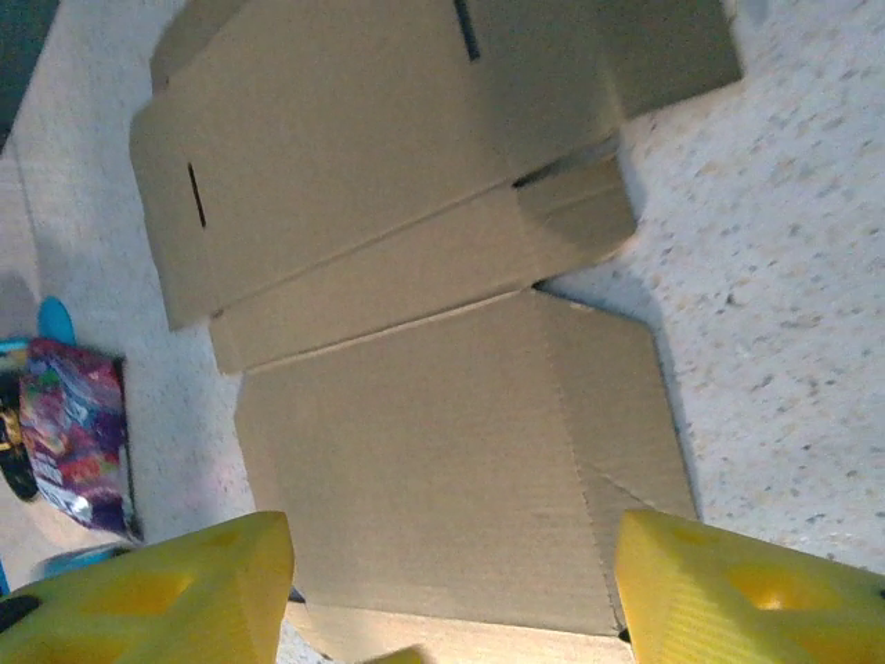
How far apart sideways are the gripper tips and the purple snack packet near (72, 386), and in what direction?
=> Left: 11.4 in.
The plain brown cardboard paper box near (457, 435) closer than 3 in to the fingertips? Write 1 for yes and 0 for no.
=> 0
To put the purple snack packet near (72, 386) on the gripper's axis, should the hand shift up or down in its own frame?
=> Down.
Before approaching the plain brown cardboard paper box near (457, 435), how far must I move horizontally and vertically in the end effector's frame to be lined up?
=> Right: 0.1 in and down: 3.1 in.
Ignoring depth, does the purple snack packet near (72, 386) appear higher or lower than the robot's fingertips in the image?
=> Higher.
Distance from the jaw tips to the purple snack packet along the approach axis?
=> 11.1 in.
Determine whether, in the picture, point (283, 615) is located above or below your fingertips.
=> Below.
